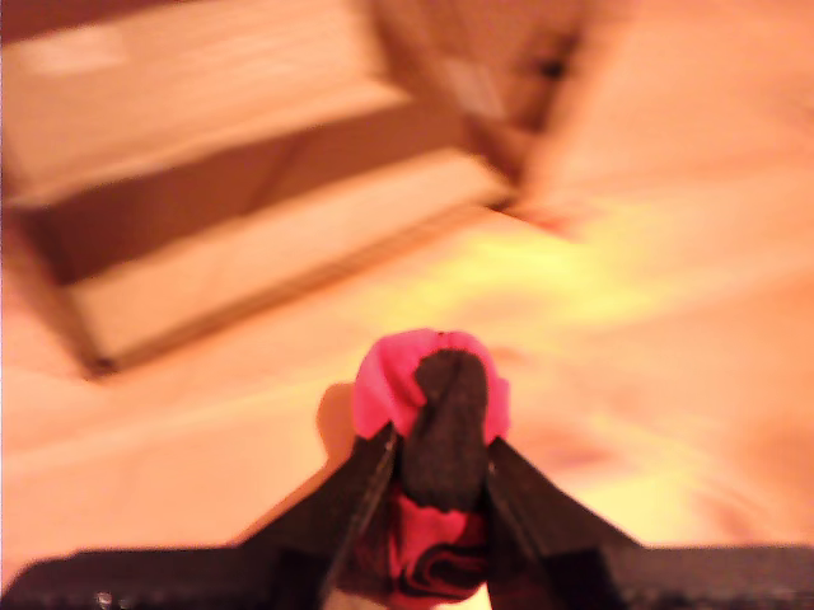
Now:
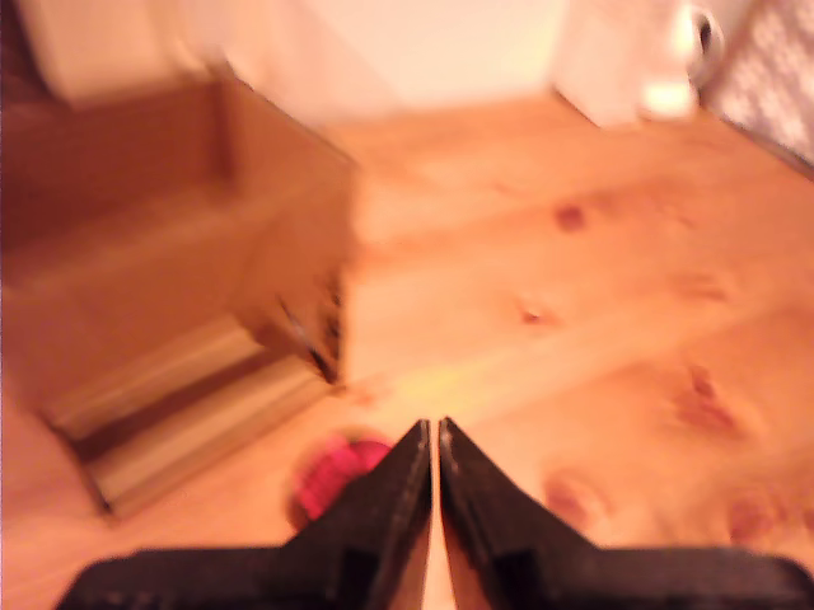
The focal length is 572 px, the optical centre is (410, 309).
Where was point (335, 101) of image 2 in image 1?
out of view
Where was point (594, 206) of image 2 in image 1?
out of view
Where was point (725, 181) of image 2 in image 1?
out of view
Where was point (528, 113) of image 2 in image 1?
out of view
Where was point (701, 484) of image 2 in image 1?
out of view
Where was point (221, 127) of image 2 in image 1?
out of view
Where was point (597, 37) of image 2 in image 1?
out of view
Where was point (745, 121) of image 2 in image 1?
out of view
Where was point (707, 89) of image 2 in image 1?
out of view
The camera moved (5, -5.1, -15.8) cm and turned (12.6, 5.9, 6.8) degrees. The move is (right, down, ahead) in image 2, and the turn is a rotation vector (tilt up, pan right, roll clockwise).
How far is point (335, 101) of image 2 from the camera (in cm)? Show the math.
Match in image 1: out of view, so can't triangulate
Depth by eye ≈ 58.3 cm
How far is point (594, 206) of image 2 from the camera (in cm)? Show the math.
Match in image 1: out of view, so can't triangulate
Depth by eye ≈ 54.6 cm
